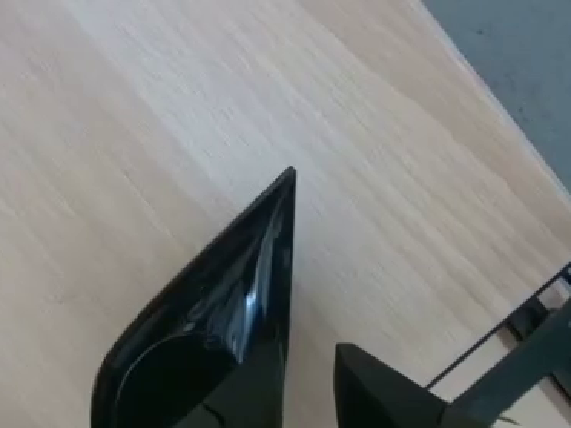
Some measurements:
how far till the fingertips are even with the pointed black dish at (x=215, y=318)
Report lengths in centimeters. 2.7 centimeters.
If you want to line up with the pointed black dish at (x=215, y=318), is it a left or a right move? Left.
